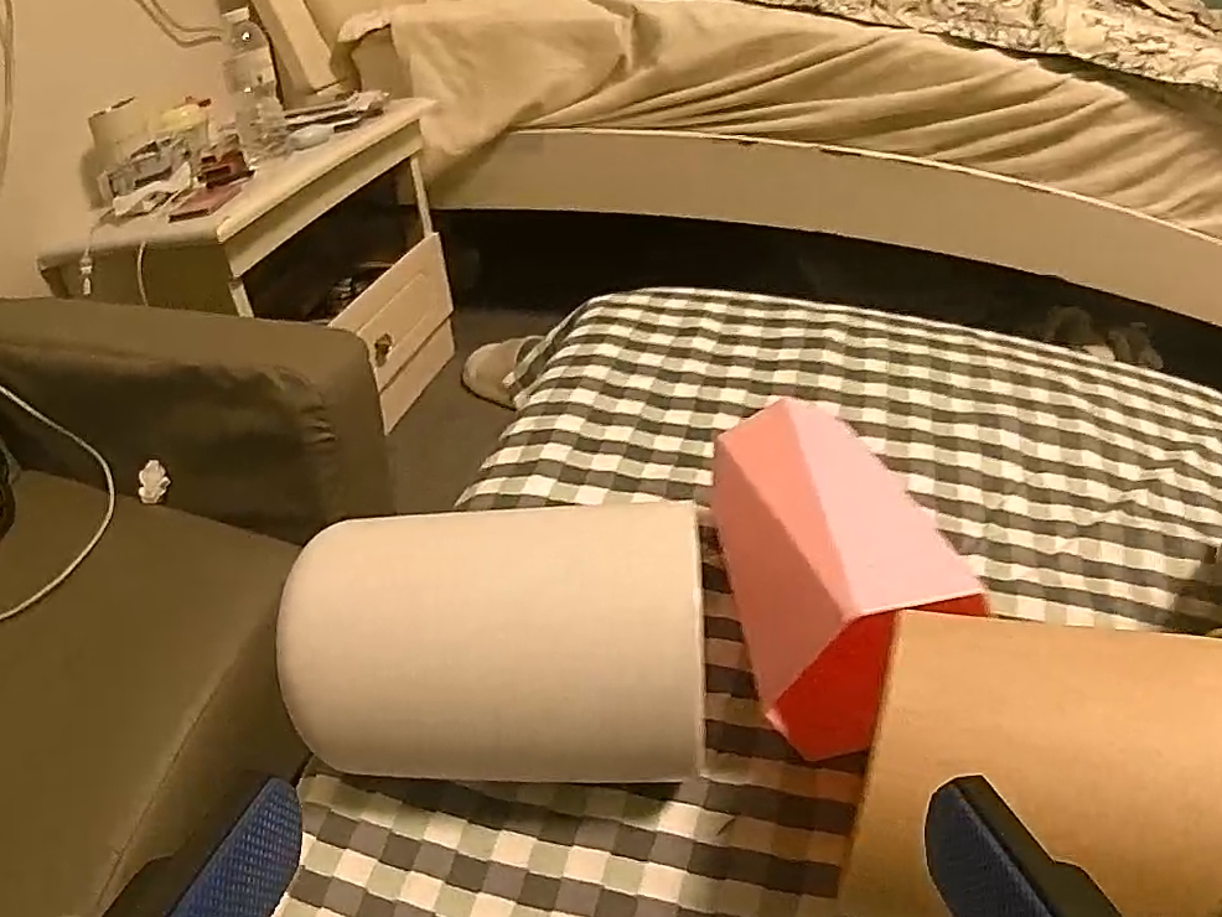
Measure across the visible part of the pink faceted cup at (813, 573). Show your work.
Real size ≈ 6.0 cm
Endpoints: (744, 637), (905, 490)
Apparent size = √((905 − 744)² + (637 − 490)²) = 218 px
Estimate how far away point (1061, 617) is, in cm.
23.1
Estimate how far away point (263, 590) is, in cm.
54.8
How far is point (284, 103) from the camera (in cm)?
103.5
